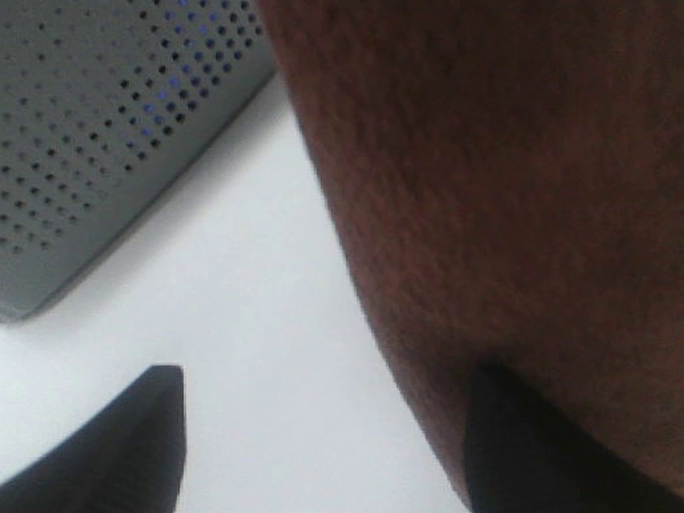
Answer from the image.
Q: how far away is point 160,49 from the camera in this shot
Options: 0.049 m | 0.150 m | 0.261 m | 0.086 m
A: 0.261 m
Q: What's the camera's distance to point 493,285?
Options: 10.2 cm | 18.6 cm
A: 10.2 cm
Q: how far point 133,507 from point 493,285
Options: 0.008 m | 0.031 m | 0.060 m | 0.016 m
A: 0.060 m
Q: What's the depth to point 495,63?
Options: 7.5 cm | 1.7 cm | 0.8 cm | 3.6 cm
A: 7.5 cm
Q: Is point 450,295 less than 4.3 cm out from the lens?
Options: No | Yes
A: No
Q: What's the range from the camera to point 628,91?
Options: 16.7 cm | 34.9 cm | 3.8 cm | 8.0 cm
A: 8.0 cm
